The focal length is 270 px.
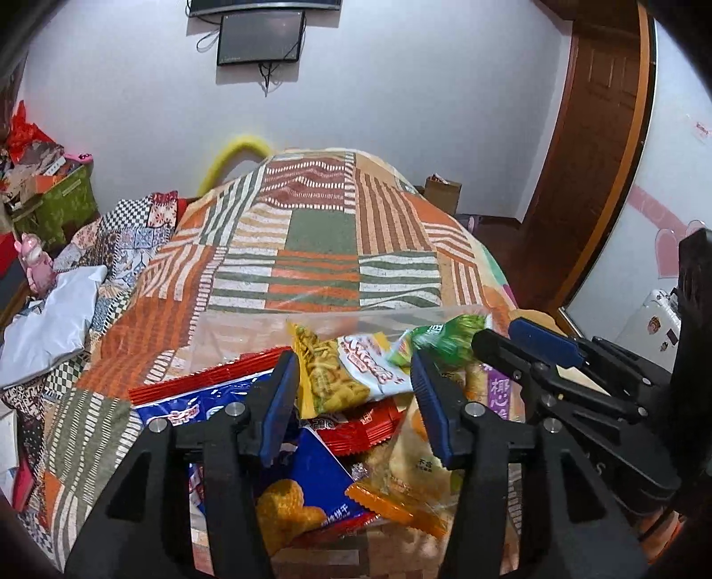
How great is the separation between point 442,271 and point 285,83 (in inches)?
49.79

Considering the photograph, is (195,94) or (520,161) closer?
(195,94)

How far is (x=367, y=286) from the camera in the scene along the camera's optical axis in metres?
0.36

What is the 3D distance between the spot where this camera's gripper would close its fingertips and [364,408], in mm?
45

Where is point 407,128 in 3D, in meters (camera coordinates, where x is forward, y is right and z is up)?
(1.373, 0.293, 0.913)

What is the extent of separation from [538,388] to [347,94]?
1.50m

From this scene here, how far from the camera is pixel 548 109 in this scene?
139.0cm

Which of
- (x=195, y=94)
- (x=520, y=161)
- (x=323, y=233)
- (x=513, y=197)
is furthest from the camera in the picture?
(x=513, y=197)

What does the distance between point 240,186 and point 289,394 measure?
517 millimetres

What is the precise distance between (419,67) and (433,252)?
1373mm

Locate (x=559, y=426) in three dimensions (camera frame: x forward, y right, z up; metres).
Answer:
(0.062, 0.066, -0.045)

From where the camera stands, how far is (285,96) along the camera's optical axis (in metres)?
1.09

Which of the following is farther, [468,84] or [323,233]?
[468,84]

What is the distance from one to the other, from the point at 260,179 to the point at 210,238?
19.9cm

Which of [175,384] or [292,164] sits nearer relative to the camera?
[175,384]

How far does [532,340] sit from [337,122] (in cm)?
145.1

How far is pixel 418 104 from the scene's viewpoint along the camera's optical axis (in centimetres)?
127.6

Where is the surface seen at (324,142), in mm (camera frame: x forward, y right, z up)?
(1319, -175, 776)

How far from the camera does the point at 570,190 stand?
1440 millimetres

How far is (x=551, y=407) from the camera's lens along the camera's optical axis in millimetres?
73

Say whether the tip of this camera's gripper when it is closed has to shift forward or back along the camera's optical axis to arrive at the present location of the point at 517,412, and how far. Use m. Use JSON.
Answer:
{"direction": "forward", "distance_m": 0.042}

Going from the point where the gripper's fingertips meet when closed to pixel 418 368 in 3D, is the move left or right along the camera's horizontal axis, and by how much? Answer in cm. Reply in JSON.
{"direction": "right", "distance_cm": 2.5}

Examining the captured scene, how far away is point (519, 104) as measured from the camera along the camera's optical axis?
1.35 metres

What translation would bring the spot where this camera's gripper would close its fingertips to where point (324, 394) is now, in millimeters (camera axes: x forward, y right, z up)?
(4, -16, -21)

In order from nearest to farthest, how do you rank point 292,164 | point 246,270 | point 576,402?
1. point 576,402
2. point 246,270
3. point 292,164

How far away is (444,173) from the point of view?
163.4 centimetres

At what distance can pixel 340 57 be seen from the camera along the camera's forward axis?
1.01 m
